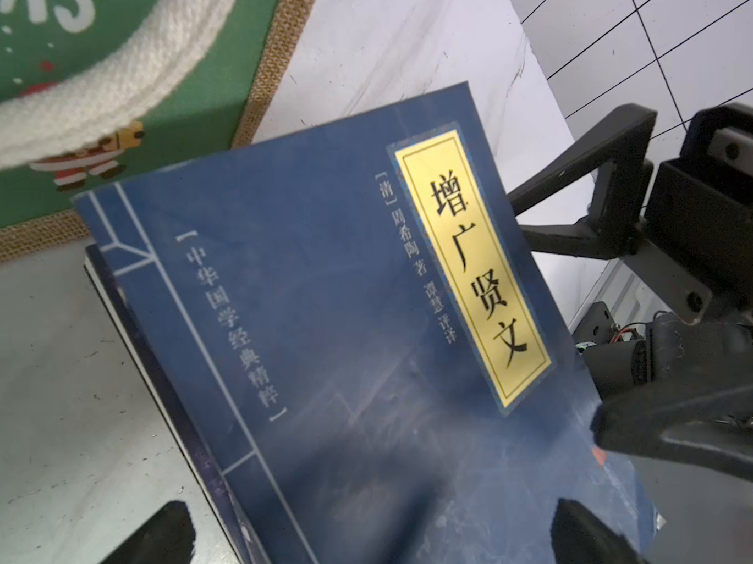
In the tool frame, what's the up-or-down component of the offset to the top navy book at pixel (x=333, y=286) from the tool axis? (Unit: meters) 0.046 up
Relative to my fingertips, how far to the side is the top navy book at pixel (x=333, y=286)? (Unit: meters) 0.009 left
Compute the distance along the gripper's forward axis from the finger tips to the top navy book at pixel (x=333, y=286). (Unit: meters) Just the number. 0.033
